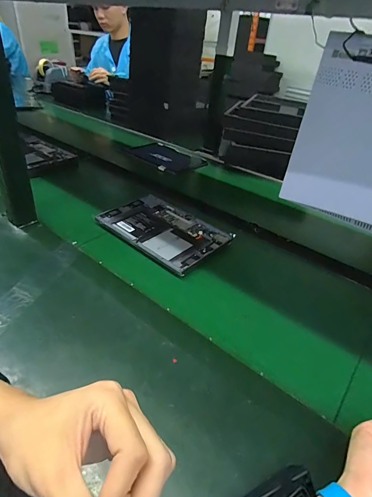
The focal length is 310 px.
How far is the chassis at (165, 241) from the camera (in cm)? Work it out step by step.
Opposite edges: (95, 217), (235, 235)
Physical size ≈ 29.9 cm
Size in the image = √((235 - 95)² + (235 - 217)²) = 141 px
Distance from the camera = focal length · physical size / size in the image = 310 · 29.9 / 141 = 65.7 cm
